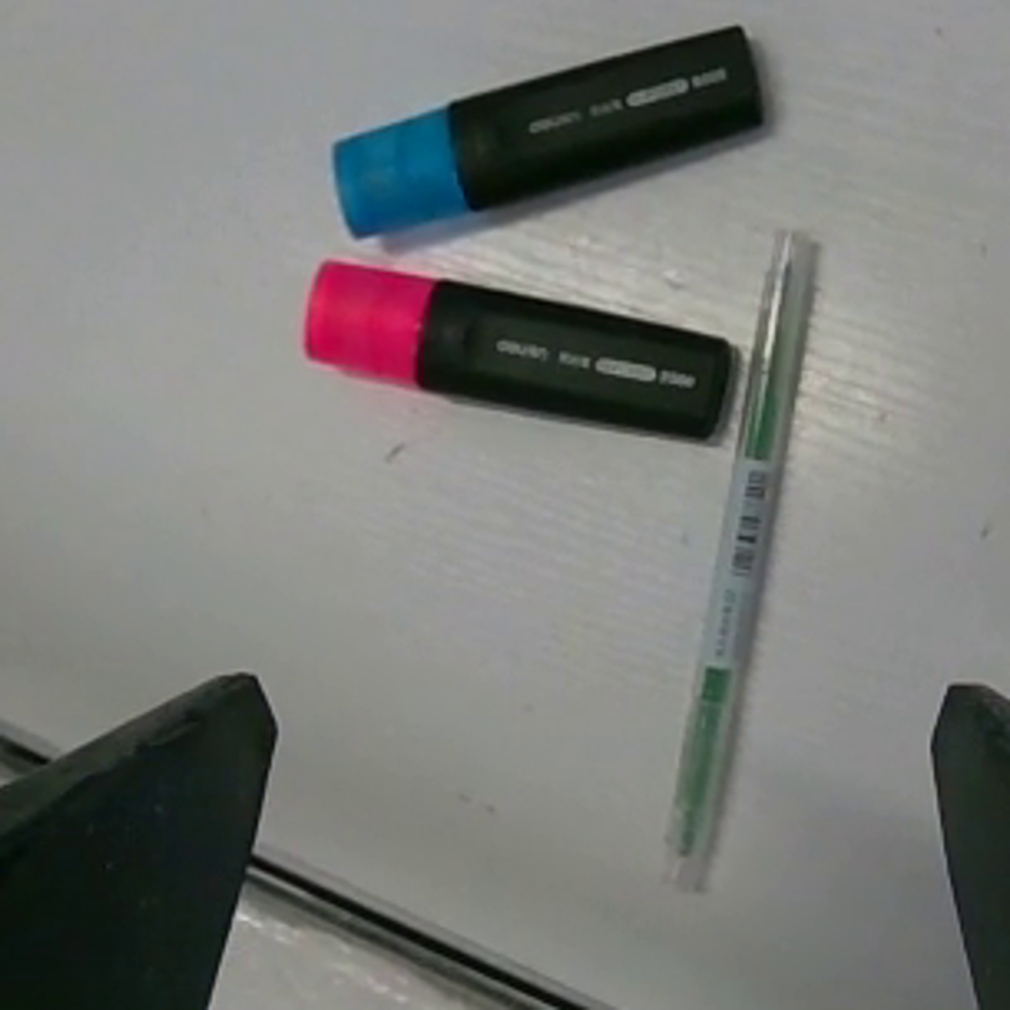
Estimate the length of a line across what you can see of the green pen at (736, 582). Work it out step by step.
Actual size ≈ 15.4 cm
Endpoints: (684, 889), (797, 233)
Apparent size = √((797 − 684)² + (889 − 233)²) = 666 px
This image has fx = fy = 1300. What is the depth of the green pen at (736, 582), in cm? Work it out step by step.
Depth = focal length × actual size ÷ apparent size = 1300 × 15.4 ÷ 666 = 30.1 cm
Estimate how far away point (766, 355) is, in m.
0.298
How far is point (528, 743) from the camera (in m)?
0.317
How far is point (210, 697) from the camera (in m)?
0.136
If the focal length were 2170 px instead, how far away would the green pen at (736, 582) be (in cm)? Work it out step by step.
Depth = focal length × actual size ÷ apparent size = 2170 × 15.4 ÷ 666 = 50.2 cm
